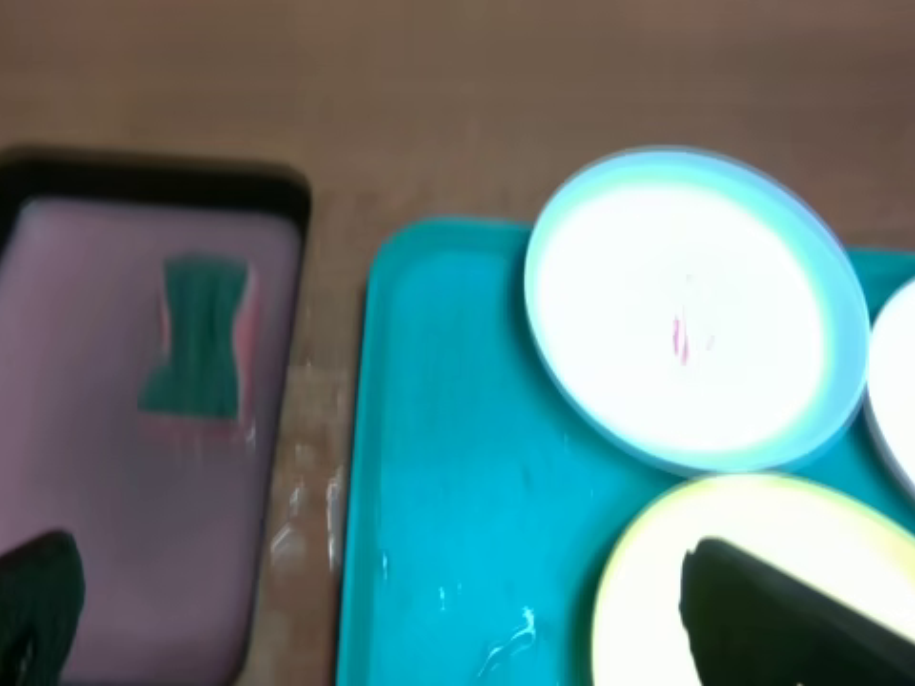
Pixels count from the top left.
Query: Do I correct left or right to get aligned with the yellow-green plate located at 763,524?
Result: Right
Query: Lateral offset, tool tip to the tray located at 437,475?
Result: 1.1 in right
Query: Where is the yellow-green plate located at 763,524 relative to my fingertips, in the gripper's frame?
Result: 7.1 in right; 5.2 in down; 6.1 in forward
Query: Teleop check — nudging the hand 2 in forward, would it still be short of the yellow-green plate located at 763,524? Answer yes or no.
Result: Yes
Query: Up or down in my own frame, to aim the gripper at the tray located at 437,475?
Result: Down
